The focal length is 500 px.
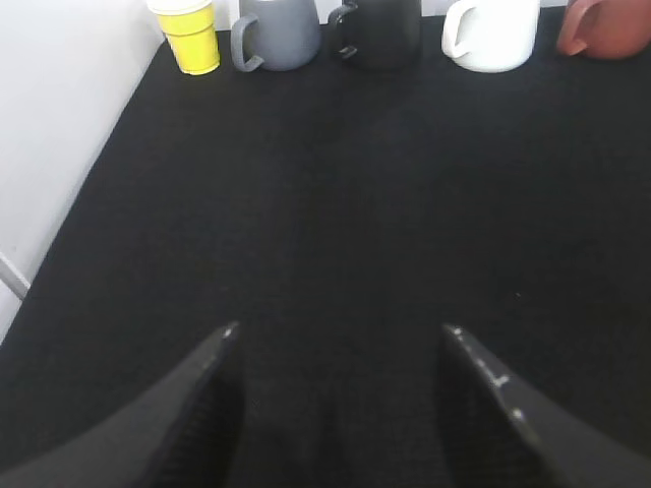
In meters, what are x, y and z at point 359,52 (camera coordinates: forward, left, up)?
(0.534, -0.036, 0.186)

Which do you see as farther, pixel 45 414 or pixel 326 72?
pixel 326 72

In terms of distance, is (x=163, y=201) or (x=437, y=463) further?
(x=163, y=201)

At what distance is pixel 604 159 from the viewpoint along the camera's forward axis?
0.407 m

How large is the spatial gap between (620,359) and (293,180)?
26.6cm

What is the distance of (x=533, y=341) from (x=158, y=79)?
1.561 ft

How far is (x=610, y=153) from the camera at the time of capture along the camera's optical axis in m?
0.412

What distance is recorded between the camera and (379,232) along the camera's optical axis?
0.375 m

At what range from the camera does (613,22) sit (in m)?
0.484

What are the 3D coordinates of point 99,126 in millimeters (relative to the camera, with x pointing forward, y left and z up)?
(498, 224, 100)

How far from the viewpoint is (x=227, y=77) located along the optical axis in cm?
56.0

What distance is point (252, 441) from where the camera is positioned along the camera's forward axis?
276 mm

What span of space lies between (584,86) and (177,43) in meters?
0.417

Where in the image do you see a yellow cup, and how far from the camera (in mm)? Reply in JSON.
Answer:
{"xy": [191, 38], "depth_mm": 539}

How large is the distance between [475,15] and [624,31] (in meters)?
0.142

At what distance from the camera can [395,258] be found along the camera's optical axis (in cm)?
35.6

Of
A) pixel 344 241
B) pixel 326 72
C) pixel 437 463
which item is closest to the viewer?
pixel 437 463

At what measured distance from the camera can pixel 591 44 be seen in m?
0.506
